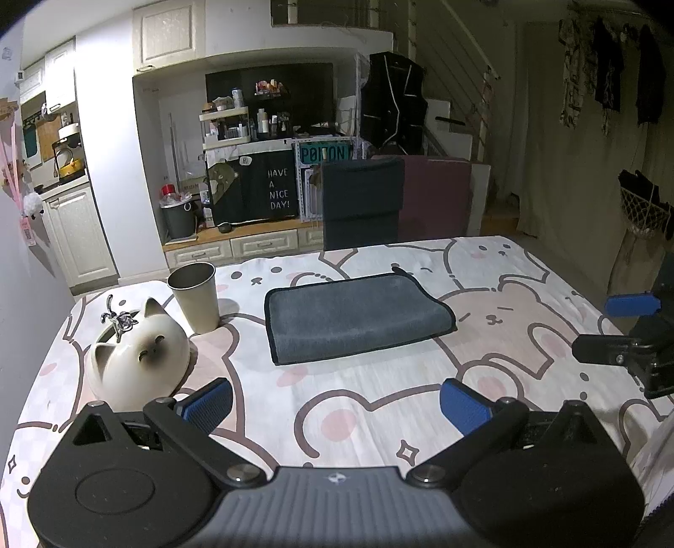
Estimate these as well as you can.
Could you tell me how far apart the spot at pixel (374, 405) and the spot at pixel (243, 145) really are?
2.00 m
How far away does the spot at pixel (335, 193) sit from the point where this was shot?
1.24 m
Kindly provide the distance between the spot at pixel (148, 250) and the spot at pixel (568, 265).
3.46 m
Range to the spot at pixel (568, 265)?
2.25 m
Where along the depth axis is the spot at pixel (374, 405), counting from the camera?
0.40 m
Estimate how far the spot at pixel (362, 330) lies from the spot at pixel (335, 193) in the physical scene.
0.91 m
Give me the range from the camera to the spot at pixel (243, 145).
1.84 m
Depth of the spot at pixel (362, 330) from the viewer?
0.49 m
